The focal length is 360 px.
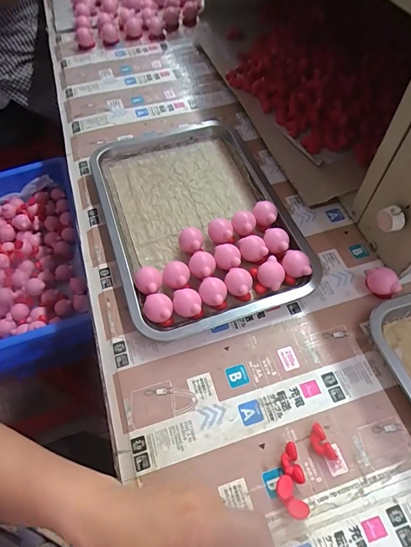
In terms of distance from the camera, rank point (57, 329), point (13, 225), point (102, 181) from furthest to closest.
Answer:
point (13, 225), point (57, 329), point (102, 181)

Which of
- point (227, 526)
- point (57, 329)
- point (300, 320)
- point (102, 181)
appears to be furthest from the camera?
point (57, 329)

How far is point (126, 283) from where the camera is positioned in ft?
1.310

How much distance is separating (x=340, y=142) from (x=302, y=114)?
0.224ft

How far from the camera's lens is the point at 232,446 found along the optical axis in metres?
0.324

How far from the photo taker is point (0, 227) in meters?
0.695

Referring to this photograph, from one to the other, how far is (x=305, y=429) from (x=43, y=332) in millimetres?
391

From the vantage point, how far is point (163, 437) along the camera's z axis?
32.8cm

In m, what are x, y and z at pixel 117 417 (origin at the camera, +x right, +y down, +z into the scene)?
(-0.084, 0.137, 0.342)

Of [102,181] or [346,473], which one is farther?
[102,181]

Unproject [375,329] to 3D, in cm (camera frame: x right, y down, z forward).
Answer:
(17.1, 5.6, 36.2)

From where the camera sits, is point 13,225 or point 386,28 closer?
point 386,28

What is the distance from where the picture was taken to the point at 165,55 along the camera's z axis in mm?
646

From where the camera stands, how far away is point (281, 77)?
53.3 cm

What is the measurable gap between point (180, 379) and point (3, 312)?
0.397 meters

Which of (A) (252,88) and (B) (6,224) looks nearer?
(A) (252,88)

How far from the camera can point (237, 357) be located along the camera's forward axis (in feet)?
1.201

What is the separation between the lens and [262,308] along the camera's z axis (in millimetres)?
374

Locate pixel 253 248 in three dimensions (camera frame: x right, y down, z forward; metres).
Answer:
(0.053, -0.027, 0.399)

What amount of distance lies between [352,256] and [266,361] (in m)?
0.167

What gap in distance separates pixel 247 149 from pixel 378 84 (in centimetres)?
18.8

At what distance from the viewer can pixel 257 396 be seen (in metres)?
0.347

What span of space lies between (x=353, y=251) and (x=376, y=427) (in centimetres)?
19.5
